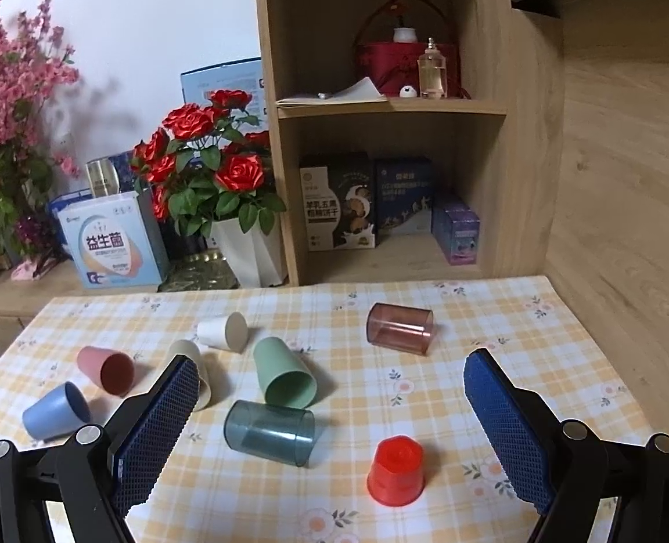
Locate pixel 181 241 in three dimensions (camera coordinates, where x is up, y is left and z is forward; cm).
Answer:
(8.2, 41.5, 91.3)

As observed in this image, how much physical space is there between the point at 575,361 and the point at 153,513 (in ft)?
2.05

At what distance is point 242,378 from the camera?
19.92 inches

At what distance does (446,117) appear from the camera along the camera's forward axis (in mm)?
856

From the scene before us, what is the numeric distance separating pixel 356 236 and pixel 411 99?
1.327ft

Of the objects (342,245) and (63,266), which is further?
(63,266)

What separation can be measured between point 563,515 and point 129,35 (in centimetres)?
119.6

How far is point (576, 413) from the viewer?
38.2cm

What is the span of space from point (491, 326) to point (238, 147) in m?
0.54

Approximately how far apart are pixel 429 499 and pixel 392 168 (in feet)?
2.45

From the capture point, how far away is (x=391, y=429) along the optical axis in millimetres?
415

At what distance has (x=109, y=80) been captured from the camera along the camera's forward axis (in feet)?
2.66

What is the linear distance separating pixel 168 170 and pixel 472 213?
2.112ft

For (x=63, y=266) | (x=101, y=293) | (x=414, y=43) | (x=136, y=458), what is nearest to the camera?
(x=136, y=458)

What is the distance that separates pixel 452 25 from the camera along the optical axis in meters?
0.68

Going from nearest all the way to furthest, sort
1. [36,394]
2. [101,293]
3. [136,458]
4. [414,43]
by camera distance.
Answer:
[136,458]
[36,394]
[414,43]
[101,293]

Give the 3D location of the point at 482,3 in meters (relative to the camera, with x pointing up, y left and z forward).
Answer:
(0.515, -0.290, 0.504)

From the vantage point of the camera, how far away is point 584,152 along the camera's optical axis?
0.49 m

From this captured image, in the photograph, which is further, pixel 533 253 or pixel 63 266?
pixel 63 266

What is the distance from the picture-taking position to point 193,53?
0.79m

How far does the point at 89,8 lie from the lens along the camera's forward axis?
0.68m

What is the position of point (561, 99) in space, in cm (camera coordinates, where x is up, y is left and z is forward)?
(31.7, -42.4, 51.4)

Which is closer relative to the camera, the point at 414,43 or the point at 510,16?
the point at 510,16
